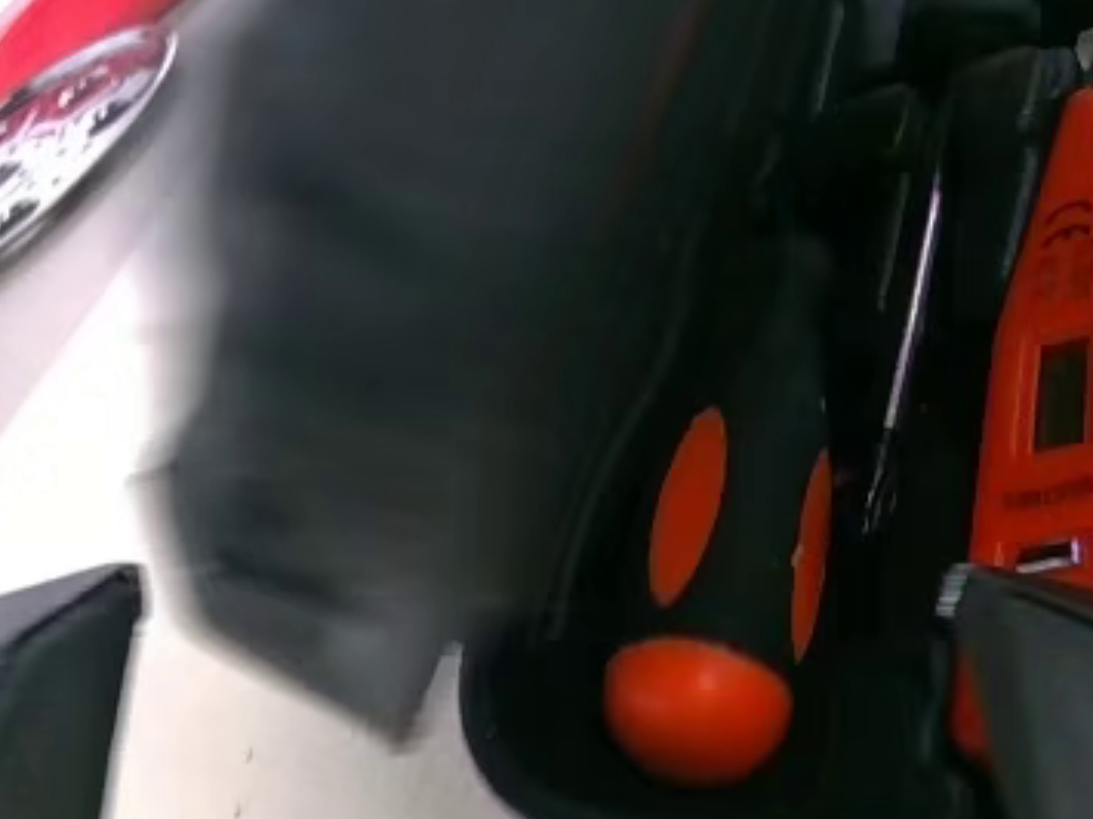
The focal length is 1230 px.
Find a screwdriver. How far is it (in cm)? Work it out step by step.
Pixel: (718, 611)
Opposite edges: (661, 489), (828, 534)
Size in pixels = √((828 - 661)² + (534 - 489)²) = 173 px
True size ≈ 1.9 cm
Depth = focal length × true size / size in pixels = 1230 × 1.9 / 173 = 13.5 cm
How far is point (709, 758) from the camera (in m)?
0.125
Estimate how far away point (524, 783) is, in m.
0.129
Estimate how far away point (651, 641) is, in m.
0.129
